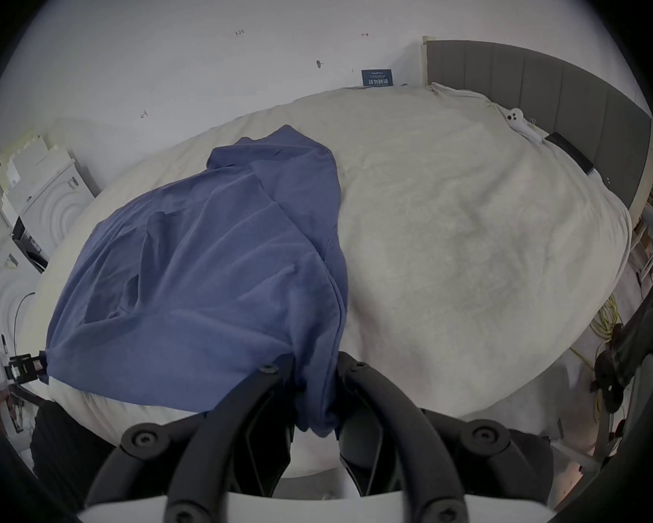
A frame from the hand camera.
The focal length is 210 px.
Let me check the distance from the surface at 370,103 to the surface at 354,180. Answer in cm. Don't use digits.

Forty-nine centimetres

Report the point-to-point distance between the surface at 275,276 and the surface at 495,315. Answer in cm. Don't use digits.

Eighteen centimetres

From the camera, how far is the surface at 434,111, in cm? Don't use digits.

Forty-three centimetres

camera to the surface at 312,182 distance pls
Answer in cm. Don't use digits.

Twenty-five centimetres

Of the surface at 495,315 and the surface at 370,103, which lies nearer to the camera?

The surface at 495,315

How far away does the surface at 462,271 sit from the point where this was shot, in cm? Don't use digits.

Fifteen centimetres

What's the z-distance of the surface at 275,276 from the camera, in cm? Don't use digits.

Sixteen centimetres

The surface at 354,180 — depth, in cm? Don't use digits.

Twenty-five centimetres

